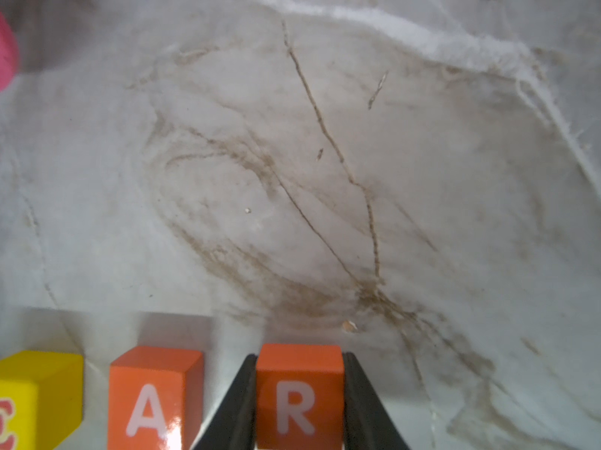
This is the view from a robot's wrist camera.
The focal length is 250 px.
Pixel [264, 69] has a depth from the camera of 10 cm.
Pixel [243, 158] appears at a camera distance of 10 cm.
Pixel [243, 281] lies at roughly 10 cm from the camera.
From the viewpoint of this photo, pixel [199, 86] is 10 cm away.
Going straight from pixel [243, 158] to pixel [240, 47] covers 4 cm.
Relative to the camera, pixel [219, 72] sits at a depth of 10 cm.
